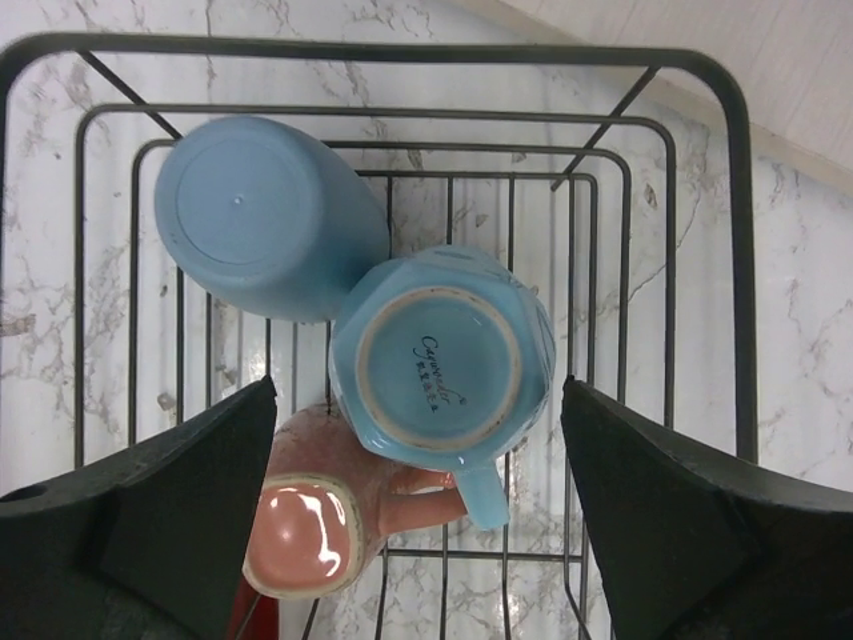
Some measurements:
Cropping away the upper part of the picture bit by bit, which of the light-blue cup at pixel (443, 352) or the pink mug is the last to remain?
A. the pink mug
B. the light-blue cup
A
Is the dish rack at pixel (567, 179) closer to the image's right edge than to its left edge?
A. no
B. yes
B
